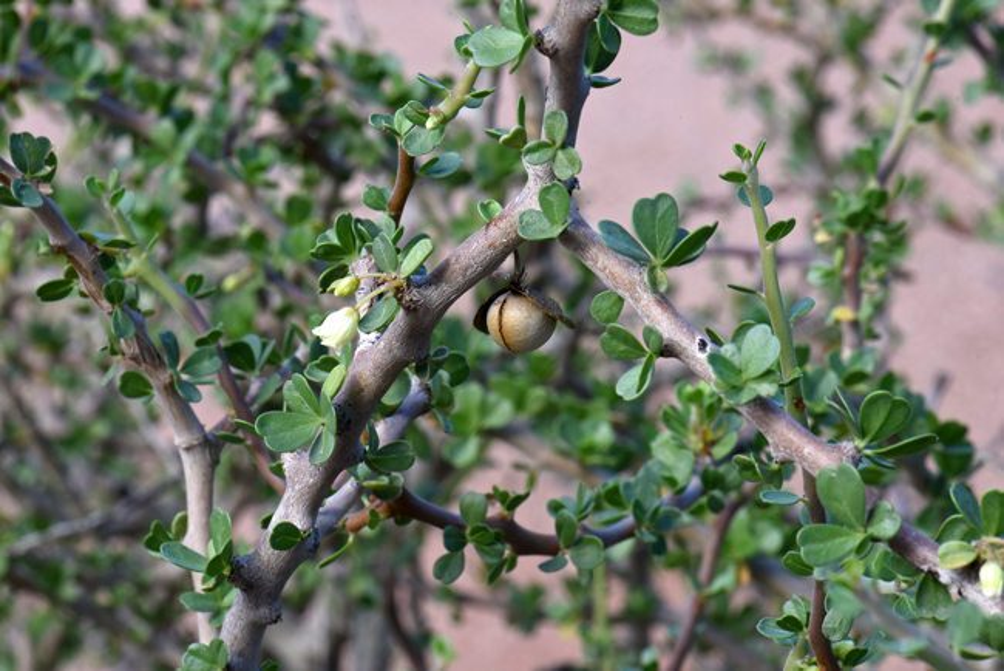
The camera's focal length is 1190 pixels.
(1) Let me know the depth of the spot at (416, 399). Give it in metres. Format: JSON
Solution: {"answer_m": 0.191}
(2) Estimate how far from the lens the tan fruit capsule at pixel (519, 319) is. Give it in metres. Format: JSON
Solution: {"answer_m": 0.168}
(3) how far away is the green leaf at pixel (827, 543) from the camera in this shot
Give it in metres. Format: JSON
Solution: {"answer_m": 0.155}
